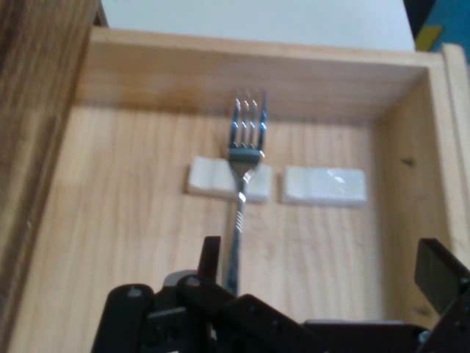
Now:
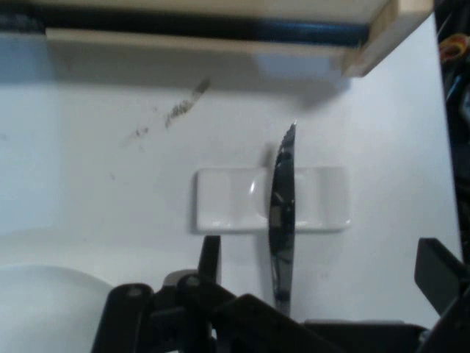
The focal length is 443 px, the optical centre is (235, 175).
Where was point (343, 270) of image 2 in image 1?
out of view
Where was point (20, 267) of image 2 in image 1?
out of view
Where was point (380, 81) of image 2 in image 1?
out of view
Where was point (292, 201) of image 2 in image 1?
out of view
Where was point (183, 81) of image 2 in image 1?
out of view
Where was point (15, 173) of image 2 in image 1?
out of view
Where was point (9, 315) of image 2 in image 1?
out of view
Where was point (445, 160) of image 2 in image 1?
out of view
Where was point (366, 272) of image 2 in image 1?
out of view
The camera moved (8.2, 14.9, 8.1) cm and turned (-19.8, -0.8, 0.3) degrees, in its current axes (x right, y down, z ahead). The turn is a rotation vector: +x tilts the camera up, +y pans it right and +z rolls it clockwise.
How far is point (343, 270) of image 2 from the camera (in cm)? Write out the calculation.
Match in image 1: out of view, so can't triangulate
Depth by eye ~ 29.2 cm
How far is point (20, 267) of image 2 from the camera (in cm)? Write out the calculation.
Match in image 1: out of view, so can't triangulate
Depth by eye ~ 27.0 cm
